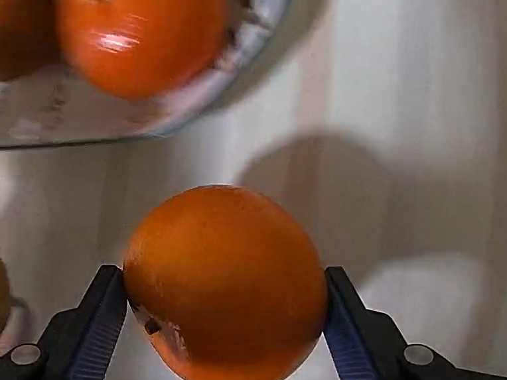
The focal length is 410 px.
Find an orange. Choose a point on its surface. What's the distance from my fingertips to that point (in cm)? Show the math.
Where the fingertips would meet: pixel (223, 282), depth ≈ 12.9 cm
Orange: pixel (224, 282), depth ≈ 9.4 cm
Forward = object depth − fingertip depth = 9.4 − 12.9 = -3.5 cm
Right of the fingertips ≈ 0.0 cm
Down from the fingertips ≈ -1.0 cm
Total distance = √(forward² + right² + down²) = √((-3.5)² + 0.0² + (-1.0)²) = 3.6 cm
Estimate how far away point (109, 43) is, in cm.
12.9
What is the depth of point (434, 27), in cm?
14.2
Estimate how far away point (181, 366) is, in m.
0.10
